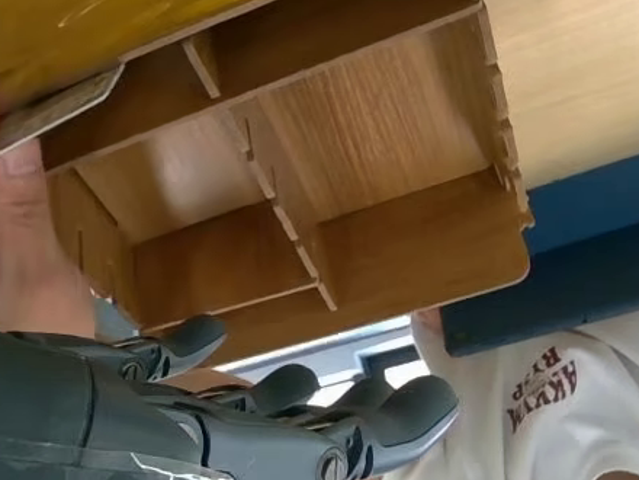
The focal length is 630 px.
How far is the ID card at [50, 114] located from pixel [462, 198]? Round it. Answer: 20cm
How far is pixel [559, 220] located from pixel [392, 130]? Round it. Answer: 30cm
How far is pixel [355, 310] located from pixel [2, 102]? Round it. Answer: 19cm
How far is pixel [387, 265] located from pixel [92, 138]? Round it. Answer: 16cm
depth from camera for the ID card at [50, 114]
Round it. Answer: 22cm
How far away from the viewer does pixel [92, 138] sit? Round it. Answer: 25cm
